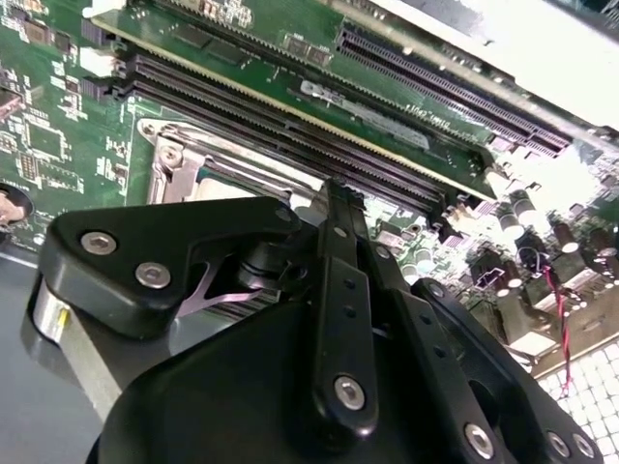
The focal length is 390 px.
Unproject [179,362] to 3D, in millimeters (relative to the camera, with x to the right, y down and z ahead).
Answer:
(-21, 21, 62)

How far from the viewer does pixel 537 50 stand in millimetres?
62

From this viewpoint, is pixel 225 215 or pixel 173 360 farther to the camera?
pixel 225 215

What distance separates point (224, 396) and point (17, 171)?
19.1 centimetres

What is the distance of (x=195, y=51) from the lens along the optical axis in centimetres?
11.3

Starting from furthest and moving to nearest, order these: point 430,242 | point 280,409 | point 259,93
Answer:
1. point 430,242
2. point 259,93
3. point 280,409

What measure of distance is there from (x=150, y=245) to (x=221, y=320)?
177 mm

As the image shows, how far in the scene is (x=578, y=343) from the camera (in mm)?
170

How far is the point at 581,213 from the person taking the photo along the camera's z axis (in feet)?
0.53

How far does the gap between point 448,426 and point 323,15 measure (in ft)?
0.40

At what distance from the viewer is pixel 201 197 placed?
6.82 inches

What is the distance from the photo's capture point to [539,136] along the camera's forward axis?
0.434ft

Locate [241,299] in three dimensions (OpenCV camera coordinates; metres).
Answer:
(-0.018, 0.019, 0.107)

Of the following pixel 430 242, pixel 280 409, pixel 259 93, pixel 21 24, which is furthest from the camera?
pixel 430 242

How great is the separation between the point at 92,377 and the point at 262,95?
0.08m

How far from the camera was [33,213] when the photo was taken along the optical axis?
20.6 centimetres

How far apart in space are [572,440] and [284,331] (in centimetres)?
6.4

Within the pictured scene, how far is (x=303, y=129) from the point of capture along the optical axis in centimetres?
14.7

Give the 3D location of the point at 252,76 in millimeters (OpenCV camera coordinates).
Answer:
(-17, -47, 116)

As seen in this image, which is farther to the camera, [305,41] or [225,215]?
[305,41]

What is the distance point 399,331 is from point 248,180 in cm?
10.2

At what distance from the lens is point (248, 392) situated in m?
0.06

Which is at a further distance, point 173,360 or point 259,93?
point 259,93
